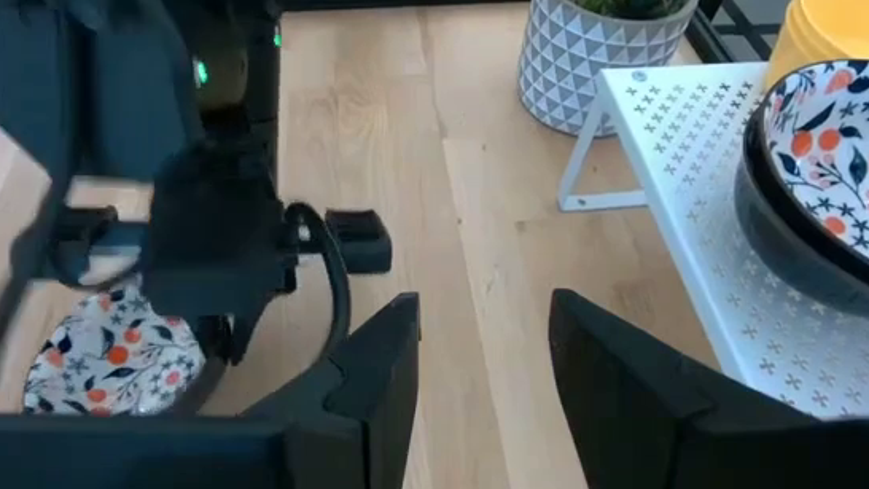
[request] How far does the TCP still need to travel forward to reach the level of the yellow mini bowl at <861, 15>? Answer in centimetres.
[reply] ~24.7 centimetres.
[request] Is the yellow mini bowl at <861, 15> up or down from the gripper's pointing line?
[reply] Up.
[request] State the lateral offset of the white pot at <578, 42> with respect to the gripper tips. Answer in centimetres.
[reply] Right by 10.5 centimetres.
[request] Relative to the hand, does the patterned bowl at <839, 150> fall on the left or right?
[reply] Right.
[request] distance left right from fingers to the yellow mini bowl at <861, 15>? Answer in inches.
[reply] Right by 10.0 inches.
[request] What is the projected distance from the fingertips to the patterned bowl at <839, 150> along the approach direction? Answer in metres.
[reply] ~0.152 metres.
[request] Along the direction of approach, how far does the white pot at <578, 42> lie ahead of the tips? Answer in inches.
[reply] ~13.3 inches.
